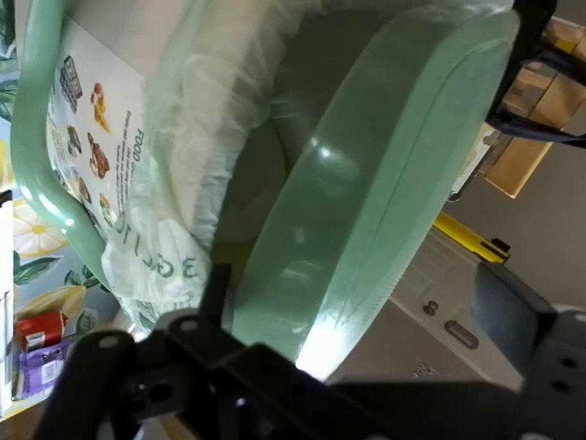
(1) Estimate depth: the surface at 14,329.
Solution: 17.1 inches.
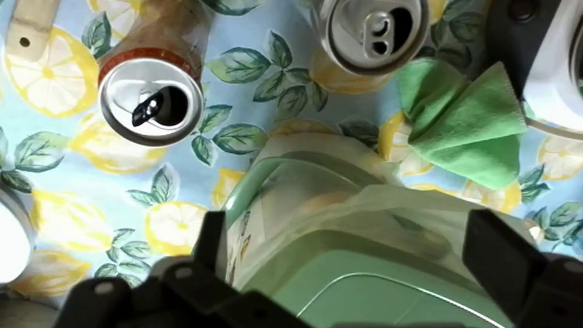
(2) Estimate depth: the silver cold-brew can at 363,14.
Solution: 8.9 inches.
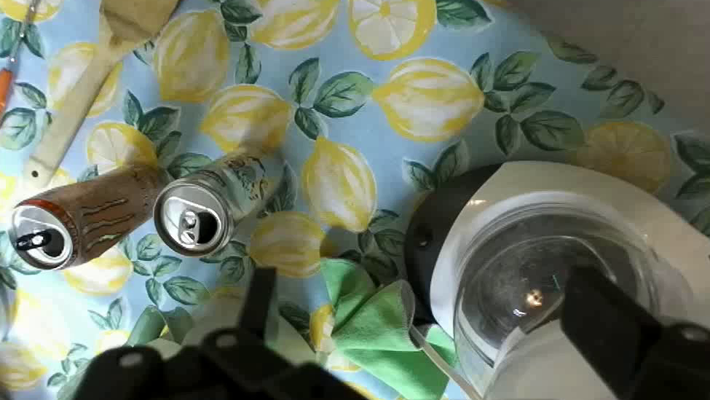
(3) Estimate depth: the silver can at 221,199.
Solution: 14.0 inches.
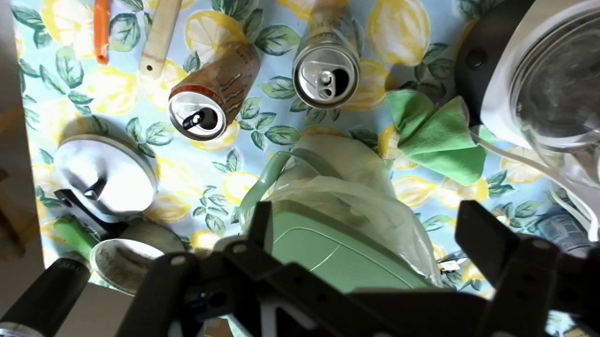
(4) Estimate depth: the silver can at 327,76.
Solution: 11.1 inches.
